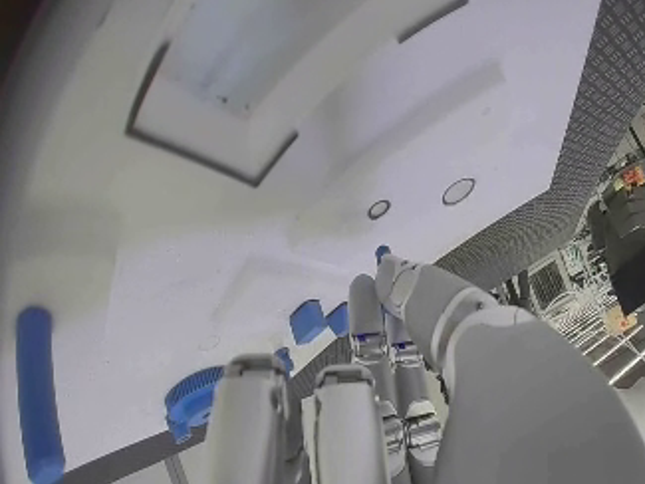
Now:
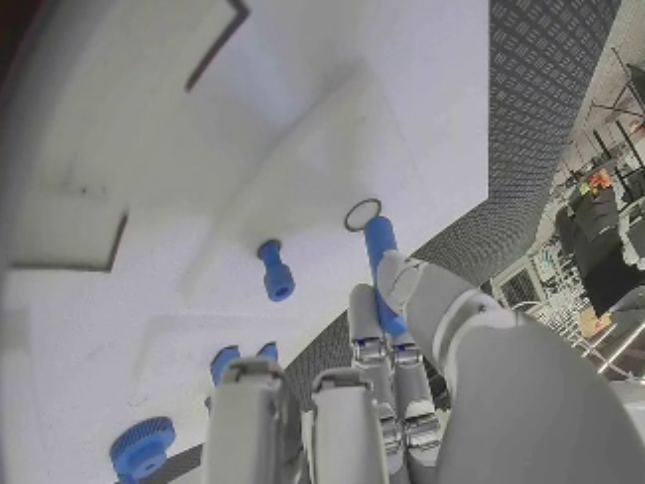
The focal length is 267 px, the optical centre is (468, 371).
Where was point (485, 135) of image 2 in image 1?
[562, 135]
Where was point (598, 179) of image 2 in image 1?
[633, 176]
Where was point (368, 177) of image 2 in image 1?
[474, 159]
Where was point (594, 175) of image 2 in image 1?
[629, 172]
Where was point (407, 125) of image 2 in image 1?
[514, 120]
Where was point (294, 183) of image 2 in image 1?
[420, 152]
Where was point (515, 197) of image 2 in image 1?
[568, 190]
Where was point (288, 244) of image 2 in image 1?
[394, 208]
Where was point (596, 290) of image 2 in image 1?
[624, 289]
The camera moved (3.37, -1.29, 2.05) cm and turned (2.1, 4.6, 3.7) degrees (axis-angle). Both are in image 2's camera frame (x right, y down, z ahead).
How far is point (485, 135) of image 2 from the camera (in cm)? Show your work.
In image 1: (562, 135)
Lens distortion: too large to triangulate
Depth by eye ≈ 13.8 cm
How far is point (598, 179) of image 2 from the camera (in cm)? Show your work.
In image 1: (633, 176)
Lens distortion: too large to triangulate
Depth by eye ≈ 135.4 cm
